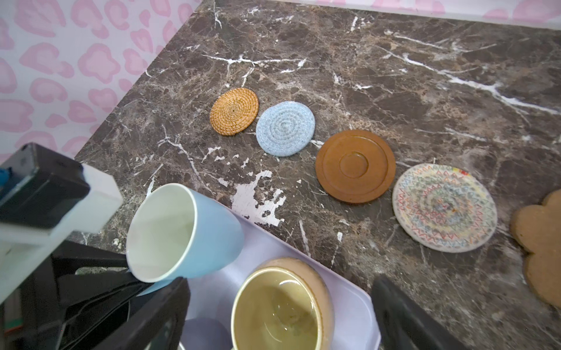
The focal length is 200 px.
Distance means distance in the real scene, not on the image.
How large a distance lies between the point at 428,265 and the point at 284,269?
178 millimetres

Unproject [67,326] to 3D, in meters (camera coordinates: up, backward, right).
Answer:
(-0.109, -0.151, -0.162)

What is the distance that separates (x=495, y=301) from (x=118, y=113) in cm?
76.5

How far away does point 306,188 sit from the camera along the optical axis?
0.306m

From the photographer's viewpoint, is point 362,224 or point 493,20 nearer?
point 362,224

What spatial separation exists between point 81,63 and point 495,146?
0.842 metres

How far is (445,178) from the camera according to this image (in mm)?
254

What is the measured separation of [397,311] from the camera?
74mm

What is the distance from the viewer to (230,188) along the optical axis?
1.122 ft

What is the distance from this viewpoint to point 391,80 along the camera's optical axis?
33.1 centimetres

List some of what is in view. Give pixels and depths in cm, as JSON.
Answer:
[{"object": "yellow mug", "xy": [282, 305], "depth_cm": 23.8}, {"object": "marble bench", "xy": [394, 76], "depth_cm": 33.2}, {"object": "lavender tray", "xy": [349, 302], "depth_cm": 23.7}, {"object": "light blue mug", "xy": [194, 230], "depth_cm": 16.6}]

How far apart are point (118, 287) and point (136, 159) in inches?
13.44

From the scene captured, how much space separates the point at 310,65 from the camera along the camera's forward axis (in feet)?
1.284

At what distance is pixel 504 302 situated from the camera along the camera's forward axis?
0.205 m

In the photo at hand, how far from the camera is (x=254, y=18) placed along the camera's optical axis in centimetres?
49.7

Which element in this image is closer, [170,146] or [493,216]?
[493,216]

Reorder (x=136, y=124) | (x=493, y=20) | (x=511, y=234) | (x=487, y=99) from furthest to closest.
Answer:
(x=136, y=124) > (x=493, y=20) > (x=487, y=99) > (x=511, y=234)

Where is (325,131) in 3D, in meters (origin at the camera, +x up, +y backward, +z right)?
(0.067, -0.331, 0.078)
